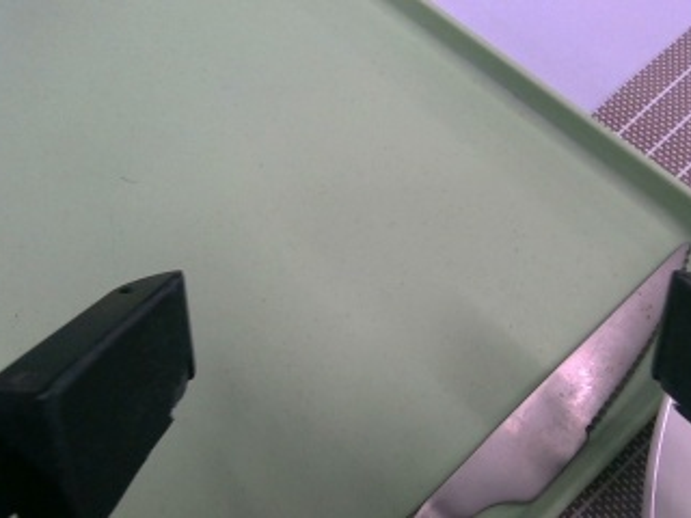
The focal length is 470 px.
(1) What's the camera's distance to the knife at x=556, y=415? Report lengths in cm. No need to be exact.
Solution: 14 cm.
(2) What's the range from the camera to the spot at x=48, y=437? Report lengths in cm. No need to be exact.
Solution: 6 cm.
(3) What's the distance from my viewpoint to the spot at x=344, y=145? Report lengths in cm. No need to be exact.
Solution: 19 cm.
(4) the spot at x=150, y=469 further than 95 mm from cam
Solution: Yes.
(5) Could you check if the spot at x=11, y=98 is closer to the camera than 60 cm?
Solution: Yes.
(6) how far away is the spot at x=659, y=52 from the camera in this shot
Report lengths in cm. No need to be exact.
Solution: 17 cm.
